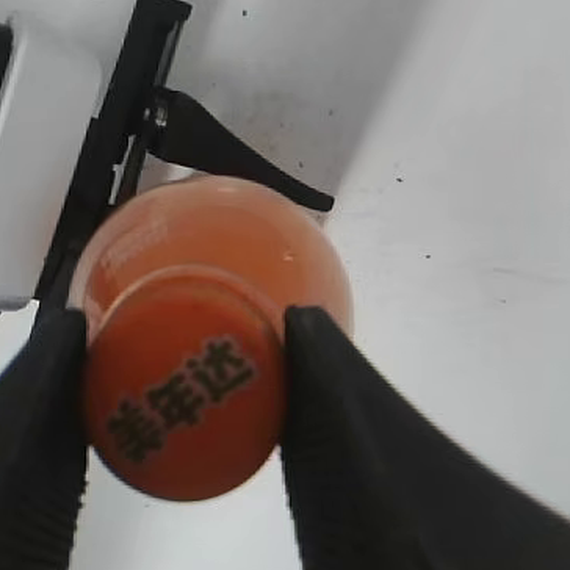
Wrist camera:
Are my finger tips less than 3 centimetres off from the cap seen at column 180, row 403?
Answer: Yes
